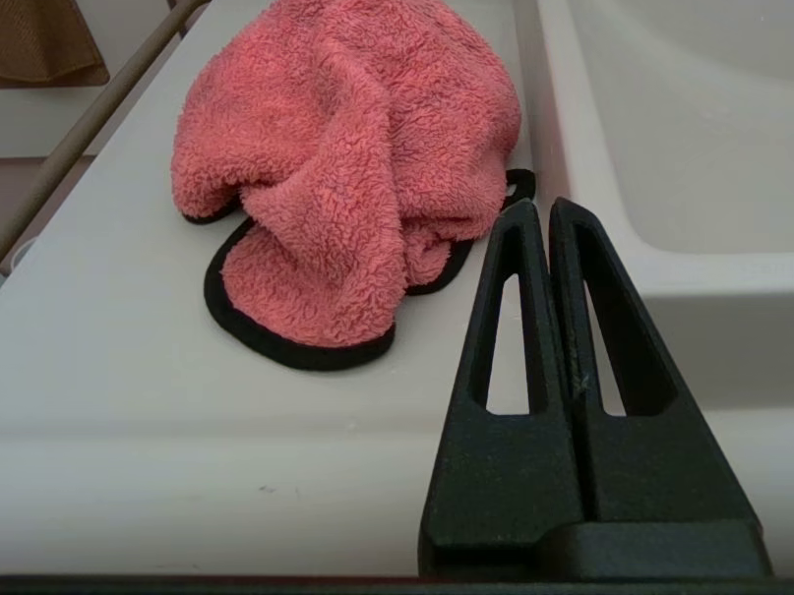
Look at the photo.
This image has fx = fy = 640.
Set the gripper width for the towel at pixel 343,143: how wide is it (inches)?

About 6 in across.

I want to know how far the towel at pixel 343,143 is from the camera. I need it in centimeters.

Approximately 21 cm.

